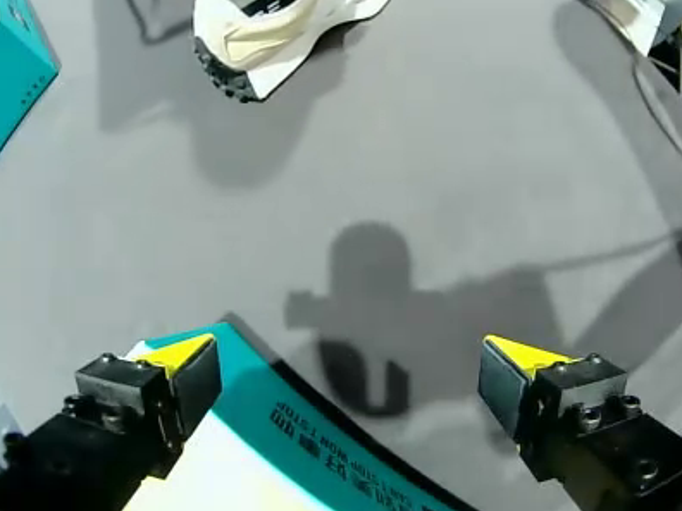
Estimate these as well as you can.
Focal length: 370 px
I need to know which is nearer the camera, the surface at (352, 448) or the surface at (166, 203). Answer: the surface at (352, 448)
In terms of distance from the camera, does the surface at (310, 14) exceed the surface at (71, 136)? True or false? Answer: false
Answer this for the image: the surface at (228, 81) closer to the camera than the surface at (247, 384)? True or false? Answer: false
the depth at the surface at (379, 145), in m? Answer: 0.322 m
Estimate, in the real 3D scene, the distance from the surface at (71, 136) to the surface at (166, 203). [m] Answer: 0.178 m
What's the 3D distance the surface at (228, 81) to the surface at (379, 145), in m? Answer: 0.160 m
